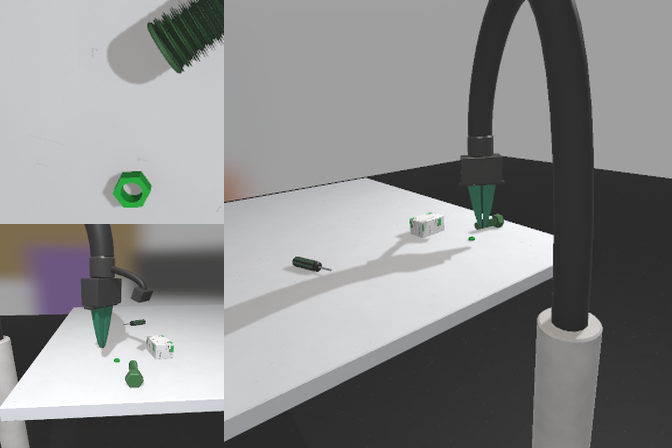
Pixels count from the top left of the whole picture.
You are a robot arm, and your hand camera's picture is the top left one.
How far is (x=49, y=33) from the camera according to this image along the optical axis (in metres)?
0.167

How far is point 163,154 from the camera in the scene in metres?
0.172

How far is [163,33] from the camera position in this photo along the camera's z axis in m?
0.138

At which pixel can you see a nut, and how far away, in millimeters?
(127, 198), 175 millimeters

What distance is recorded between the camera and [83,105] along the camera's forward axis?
172 millimetres

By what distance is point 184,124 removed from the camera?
6.58 inches

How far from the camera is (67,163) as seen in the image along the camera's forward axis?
0.179 meters

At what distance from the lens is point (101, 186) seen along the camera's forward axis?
0.180 m
